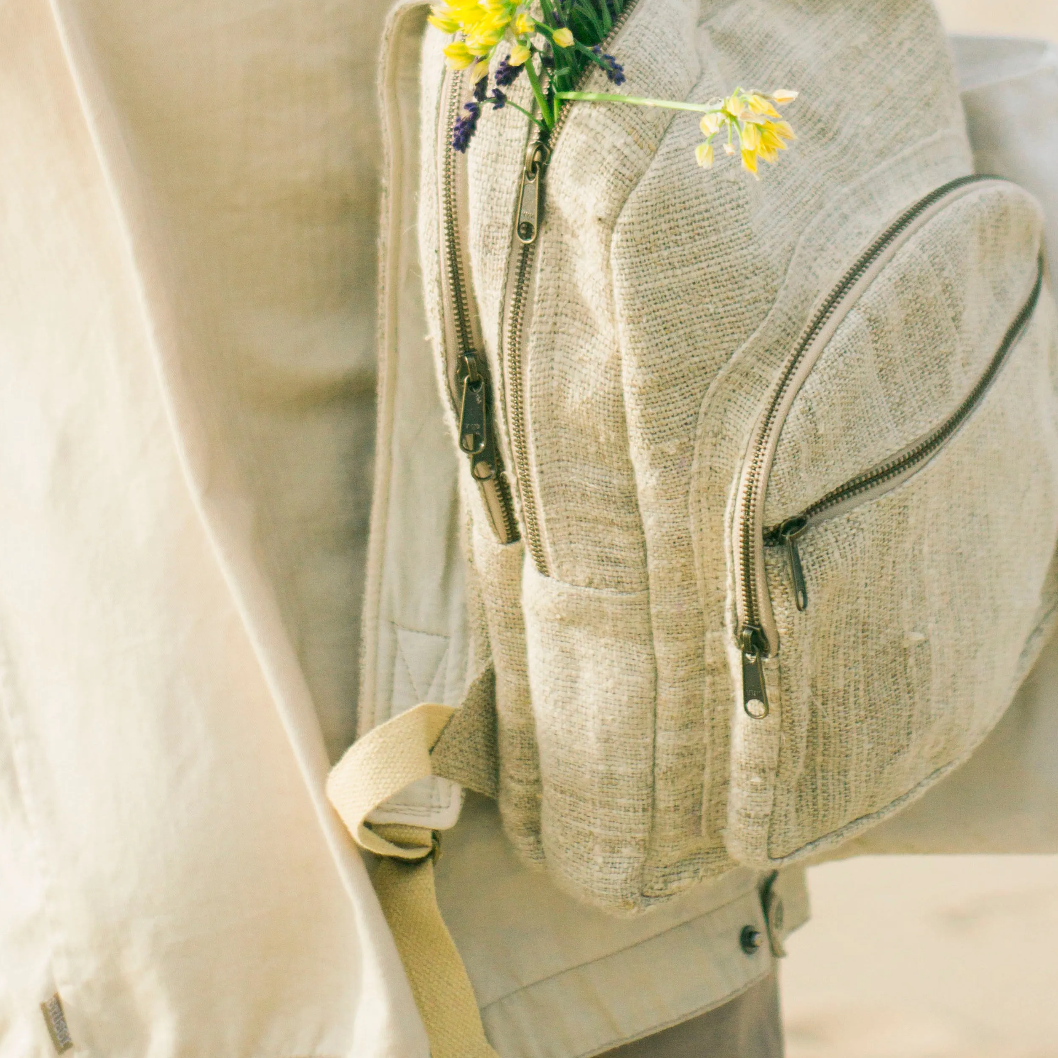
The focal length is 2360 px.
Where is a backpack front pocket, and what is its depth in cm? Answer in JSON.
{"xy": [896, 521], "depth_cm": 88.9}
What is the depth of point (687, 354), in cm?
83.7
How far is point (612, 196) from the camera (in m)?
0.82
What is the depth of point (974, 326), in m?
0.92
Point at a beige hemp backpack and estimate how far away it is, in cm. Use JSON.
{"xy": [743, 399], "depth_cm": 85.1}
